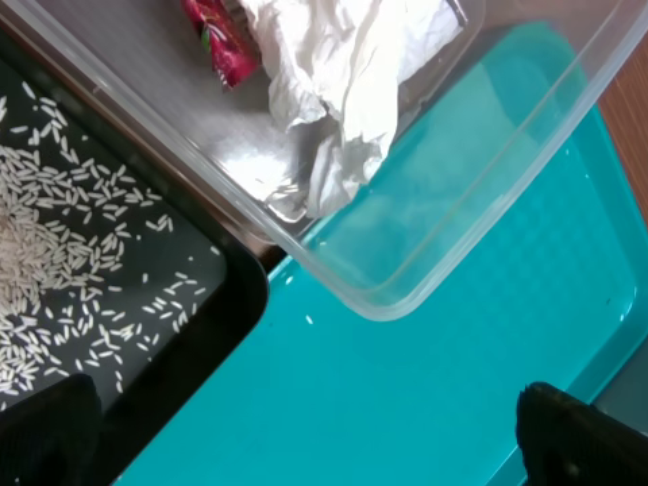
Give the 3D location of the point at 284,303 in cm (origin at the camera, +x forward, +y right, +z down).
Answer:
(25.4, -2.3, 3.5)

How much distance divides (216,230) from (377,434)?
186mm

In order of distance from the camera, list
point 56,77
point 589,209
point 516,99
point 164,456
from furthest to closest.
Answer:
point 589,209 → point 516,99 → point 164,456 → point 56,77

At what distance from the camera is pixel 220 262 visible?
23.2 centimetres

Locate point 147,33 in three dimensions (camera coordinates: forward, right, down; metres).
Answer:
(0.196, -0.080, -0.096)

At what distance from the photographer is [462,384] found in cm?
33.1

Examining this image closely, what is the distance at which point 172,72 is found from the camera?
0.669 ft

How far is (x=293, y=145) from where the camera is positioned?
0.769 feet

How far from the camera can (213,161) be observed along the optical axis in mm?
220

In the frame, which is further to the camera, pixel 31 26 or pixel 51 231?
pixel 51 231

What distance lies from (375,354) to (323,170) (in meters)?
0.135

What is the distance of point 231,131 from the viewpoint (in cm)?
22.1

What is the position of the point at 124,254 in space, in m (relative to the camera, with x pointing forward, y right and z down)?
(0.212, -0.098, 0.006)

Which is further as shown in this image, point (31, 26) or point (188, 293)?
point (188, 293)

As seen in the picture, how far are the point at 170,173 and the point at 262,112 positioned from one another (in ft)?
0.184

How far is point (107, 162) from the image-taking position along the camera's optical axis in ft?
0.656

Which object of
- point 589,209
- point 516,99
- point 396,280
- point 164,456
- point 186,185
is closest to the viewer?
point 396,280

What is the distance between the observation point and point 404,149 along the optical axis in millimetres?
256

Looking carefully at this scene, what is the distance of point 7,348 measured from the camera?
20.0 centimetres

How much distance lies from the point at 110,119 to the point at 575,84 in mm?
195

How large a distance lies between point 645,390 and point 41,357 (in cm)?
43.6

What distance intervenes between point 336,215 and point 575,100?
5.06 inches

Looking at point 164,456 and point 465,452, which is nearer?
point 164,456
